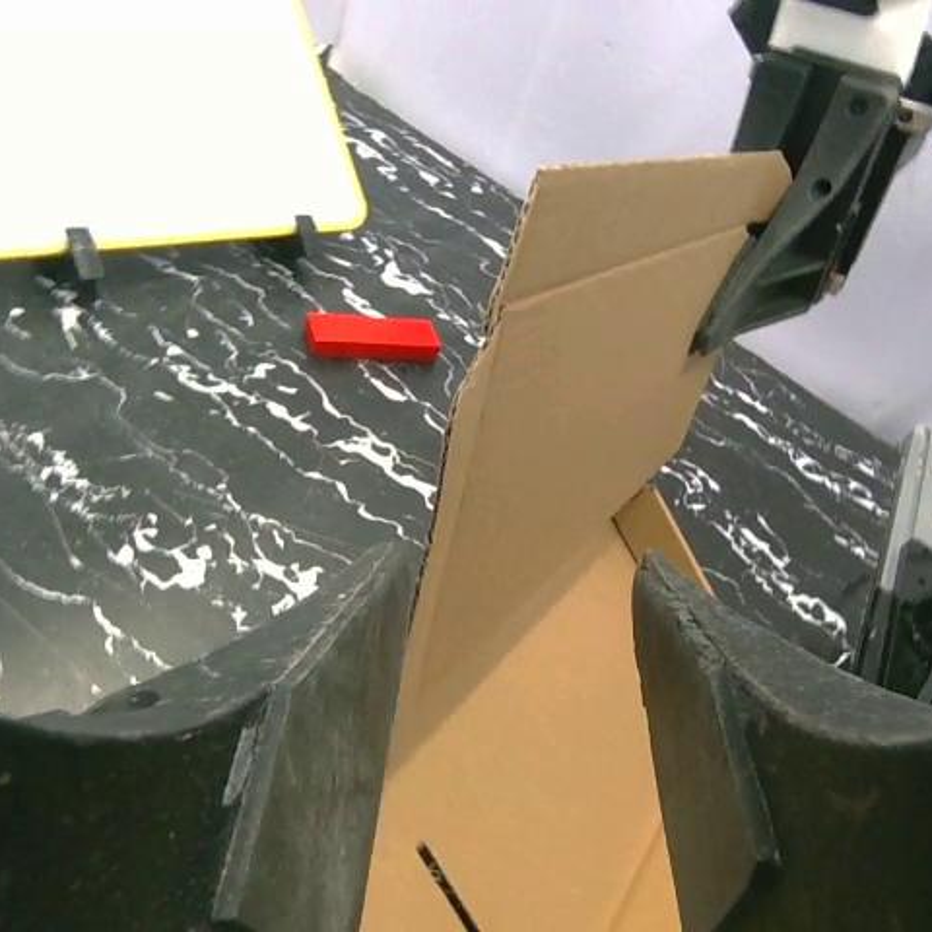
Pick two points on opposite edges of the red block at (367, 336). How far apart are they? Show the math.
Actual size: about 8.8 cm
Opposite edges: (306, 334), (438, 340)
Size in the image = sqrt((438 - 306)^2 + (340 - 334)^2) = 132 px
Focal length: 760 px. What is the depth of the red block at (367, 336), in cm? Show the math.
Depth = focal length * actual size / size in the image = 760 * 8.8 / 132 = 50.7 cm
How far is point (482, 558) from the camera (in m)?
0.230
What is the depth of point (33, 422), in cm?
37.3
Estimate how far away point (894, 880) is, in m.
0.051
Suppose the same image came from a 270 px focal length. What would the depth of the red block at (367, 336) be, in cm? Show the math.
Depth = focal length * actual size / size in the image = 270 * 8.8 / 132 = 18.0 cm
